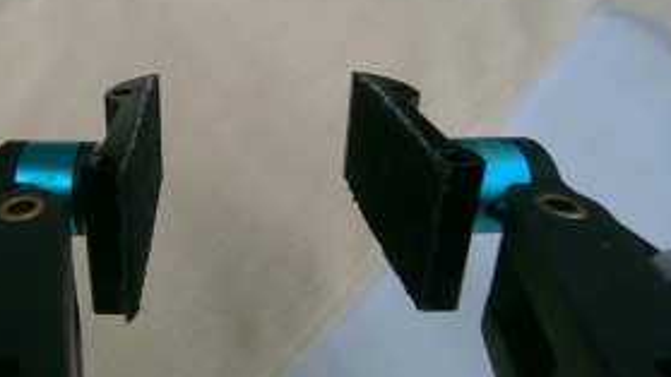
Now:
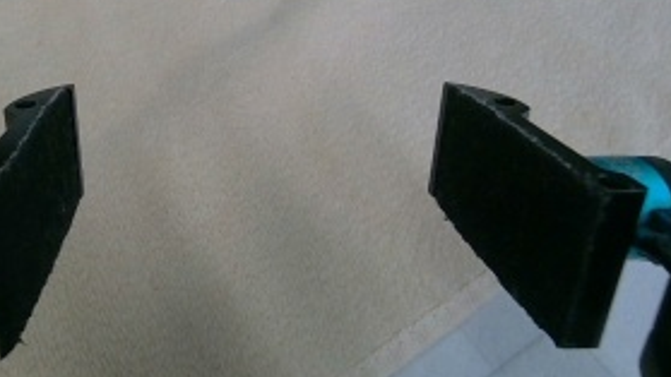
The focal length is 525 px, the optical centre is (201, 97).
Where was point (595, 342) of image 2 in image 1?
on the gripper
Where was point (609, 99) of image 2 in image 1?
[214, 285]
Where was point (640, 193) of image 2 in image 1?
on the gripper
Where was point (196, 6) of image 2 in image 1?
out of view
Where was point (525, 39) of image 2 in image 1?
hidden
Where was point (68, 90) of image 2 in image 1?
on the gripper
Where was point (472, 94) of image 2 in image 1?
on the gripper
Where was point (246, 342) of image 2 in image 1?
out of view
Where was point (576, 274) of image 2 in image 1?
on the gripper
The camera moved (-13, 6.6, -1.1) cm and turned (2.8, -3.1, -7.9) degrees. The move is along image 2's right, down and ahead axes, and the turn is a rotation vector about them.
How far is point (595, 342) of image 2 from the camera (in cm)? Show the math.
Match in image 1: it moves with the camera, so can't triangulate
Estimated depth ≈ 6.9 cm
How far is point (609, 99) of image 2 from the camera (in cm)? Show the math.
Match in image 1: (214, 285)
Lens distortion: small
Without the rotation = (214, 285) rotated by (-2.8, 3.1, 7.9) degrees = (215, 317)
Parallax in x = 215 - 609 = -394 px
Pixels from centre = 215 - 201 = 14 px
Depth = (focal length * move right - pixels from centre * move ahead) / parallax = (525 * (-13) - 14 * (-1.1)) / (-394) = (-6825 - (-15.4)) / (-394) = -6809.6 / (-394) = 17.3 cm
